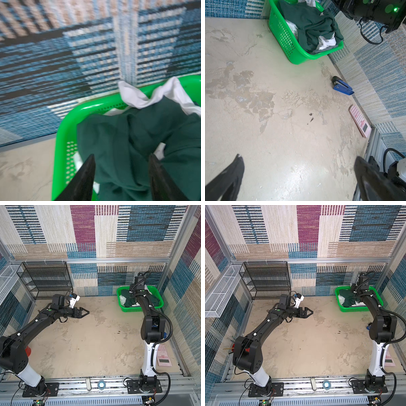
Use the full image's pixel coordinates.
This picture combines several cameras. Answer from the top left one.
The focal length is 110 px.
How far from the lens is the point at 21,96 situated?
255mm

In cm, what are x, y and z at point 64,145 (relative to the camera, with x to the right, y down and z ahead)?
(-6.9, 8.4, 24.3)

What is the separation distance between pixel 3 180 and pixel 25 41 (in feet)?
1.126

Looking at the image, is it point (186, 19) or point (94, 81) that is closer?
point (186, 19)

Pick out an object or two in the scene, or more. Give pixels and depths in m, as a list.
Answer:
- dark green t-shirt (136,135): 0.188 m
- green basket (64,132): 0.254 m

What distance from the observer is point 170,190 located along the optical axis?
0.181ft

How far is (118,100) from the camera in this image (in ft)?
0.843

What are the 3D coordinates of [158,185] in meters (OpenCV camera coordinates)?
(0.037, 0.051, 0.067)

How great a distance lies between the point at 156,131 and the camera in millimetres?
183

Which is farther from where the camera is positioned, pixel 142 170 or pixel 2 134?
pixel 2 134

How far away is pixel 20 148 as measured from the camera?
0.373 m

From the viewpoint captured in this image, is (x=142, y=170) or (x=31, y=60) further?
(x=31, y=60)

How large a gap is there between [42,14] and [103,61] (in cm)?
9.6

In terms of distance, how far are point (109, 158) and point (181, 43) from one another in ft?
0.733

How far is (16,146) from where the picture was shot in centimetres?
38.2

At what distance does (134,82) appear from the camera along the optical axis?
24.8cm

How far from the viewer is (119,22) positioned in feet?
0.496

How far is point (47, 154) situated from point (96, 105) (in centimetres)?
19.7
